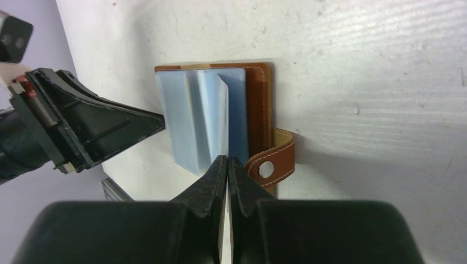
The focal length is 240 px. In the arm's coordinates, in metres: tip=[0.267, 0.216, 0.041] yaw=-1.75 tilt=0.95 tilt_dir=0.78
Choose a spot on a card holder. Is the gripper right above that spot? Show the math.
Card holder: pixel (271, 140)
Where the gripper would land: (255, 148)
Error right in the image ≈ 0.010 m
Error up in the image ≈ 0.008 m
Image right, in the arm's axes = (cos(yaw), sin(yaw)) = (cos(-1.75), sin(-1.75)) = (-0.178, -0.984)
Image up, in the arm's axes = (-sin(yaw), cos(yaw)) = (0.984, -0.178)
Move = error right × image right + error up × image up = 0.010 × (-0.178, -0.984) + 0.008 × (0.984, -0.178) = (0.006, -0.011) m
New position = tip + move = (0.267, 0.216) + (0.006, -0.011) = (0.273, 0.205) m
Length of the move = √(0.006² + (-0.011)²) = 0.013 m
Lined up (within 0.02 m)? 0.013 < 0.02, so yes
